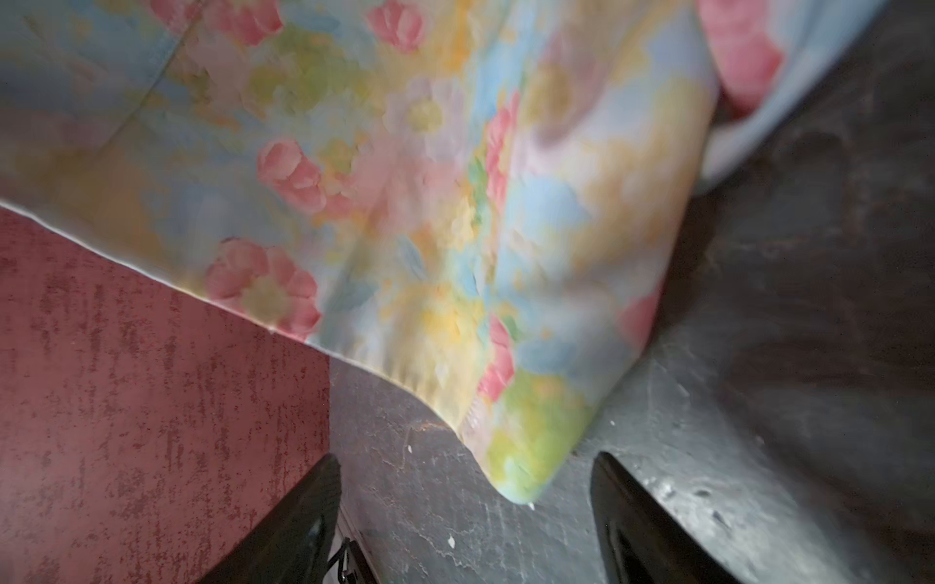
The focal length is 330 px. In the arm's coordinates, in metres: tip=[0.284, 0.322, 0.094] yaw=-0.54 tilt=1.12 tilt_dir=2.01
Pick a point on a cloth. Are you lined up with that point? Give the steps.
Cloth: at (414, 179)
Spot straight below the gripper: (579, 434)
Gap right in the image ≈ -0.094 m
Gap up in the image ≈ 0.114 m
Image right, in the arm's axes = (cos(yaw), sin(yaw)) = (cos(-0.54), sin(-0.54)) = (0.858, -0.514)
Image up, in the arm's axes = (-sin(yaw), cos(yaw)) = (0.514, 0.858)
Move = gap right × image right + gap up × image up = -0.094 × (0.858, -0.514) + 0.114 × (0.514, 0.858) = (-0.022, 0.146) m
Goal = tip + move = (0.284, 0.322) + (-0.022, 0.146) = (0.262, 0.468) m
Distance to move = √((-0.022)² + 0.146²) = 0.148 m
Lined up (within 0.02 m)? 0.148 ≥ 0.02, so no
